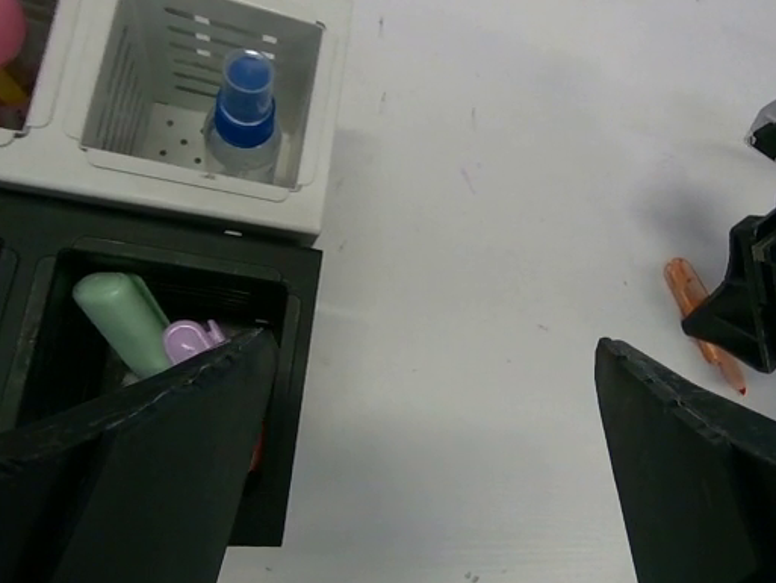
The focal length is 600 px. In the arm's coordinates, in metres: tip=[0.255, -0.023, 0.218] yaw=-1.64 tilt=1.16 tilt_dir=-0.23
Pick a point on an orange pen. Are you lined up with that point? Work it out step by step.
Orange pen: at (689, 291)
Where the gripper would land, going straight down: (312, 393)
Offset right in the image ≈ 0.263 m
Offset up in the image ≈ 0.081 m
Image right, in the arm's axes = (cos(yaw), sin(yaw)) = (cos(-1.64), sin(-1.64)) = (-0.069, -0.998)
Image up, in the arm's axes = (-sin(yaw), cos(yaw)) = (0.998, -0.069)
Move = offset right × image right + offset up × image up = 0.263 × (-0.069, -0.998) + 0.081 × (0.998, -0.069) = (0.063, -0.268) m
Target = tip + move = (0.255, -0.023) + (0.063, -0.268) = (0.318, -0.291) m
Distance to move = √(0.063² + (-0.268)²) = 0.275 m
Lined up (within 0.02 m)? 0.275 ≥ 0.02, so no
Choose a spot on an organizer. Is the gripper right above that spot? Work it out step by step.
Organizer: at (138, 18)
Where the gripper would land, going straight down: (312, 393)
Offset right in the image ≈ -0.096 m
Offset up in the image ≈ 0.141 m
Image right, in the arm's axes = (cos(yaw), sin(yaw)) = (cos(-1.64), sin(-1.64)) = (-0.069, -0.998)
Image up, in the arm's axes = (-sin(yaw), cos(yaw)) = (0.998, -0.069)
Move = offset right × image right + offset up × image up = -0.096 × (-0.069, -0.998) + 0.141 × (0.998, -0.069) = (0.147, 0.086) m
Target = tip + move = (0.255, -0.023) + (0.147, 0.086) = (0.402, 0.063) m
Distance to move = √(0.147² + 0.086²) = 0.170 m
Lined up (within 0.02 m)? 0.170 ≥ 0.02, so no
